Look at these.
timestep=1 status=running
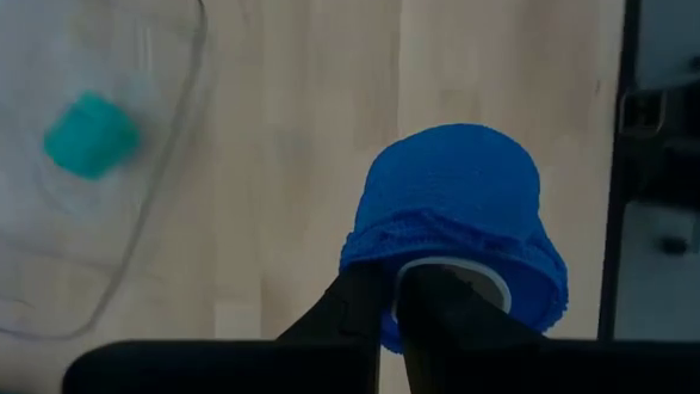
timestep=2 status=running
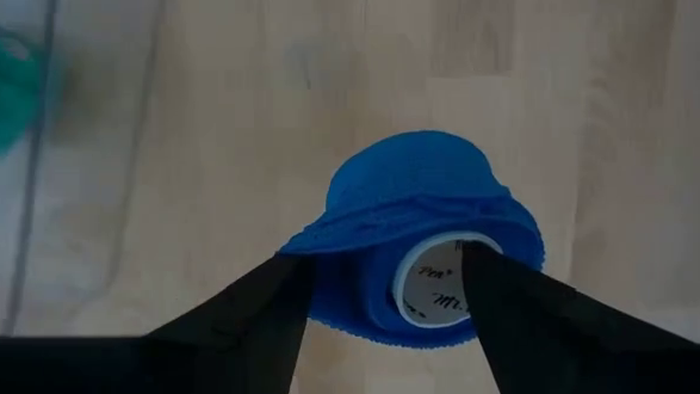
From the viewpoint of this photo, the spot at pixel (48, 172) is 208 mm away.
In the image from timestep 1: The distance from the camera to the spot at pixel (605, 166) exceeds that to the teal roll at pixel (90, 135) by 132 mm.
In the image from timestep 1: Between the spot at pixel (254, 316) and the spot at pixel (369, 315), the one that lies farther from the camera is the spot at pixel (254, 316).
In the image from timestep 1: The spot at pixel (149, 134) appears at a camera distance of 342 mm.
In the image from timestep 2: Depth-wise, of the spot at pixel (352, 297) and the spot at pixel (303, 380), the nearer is the spot at pixel (352, 297).
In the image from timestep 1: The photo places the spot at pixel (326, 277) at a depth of 382 mm.
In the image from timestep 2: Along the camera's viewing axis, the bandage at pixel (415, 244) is 94 mm out.
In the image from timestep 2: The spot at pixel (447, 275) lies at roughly 102 mm from the camera.
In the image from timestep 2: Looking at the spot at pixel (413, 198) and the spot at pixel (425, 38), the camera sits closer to the spot at pixel (413, 198).
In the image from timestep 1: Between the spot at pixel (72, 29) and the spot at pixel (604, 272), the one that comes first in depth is the spot at pixel (72, 29).
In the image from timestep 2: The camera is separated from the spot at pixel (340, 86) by 203 mm.
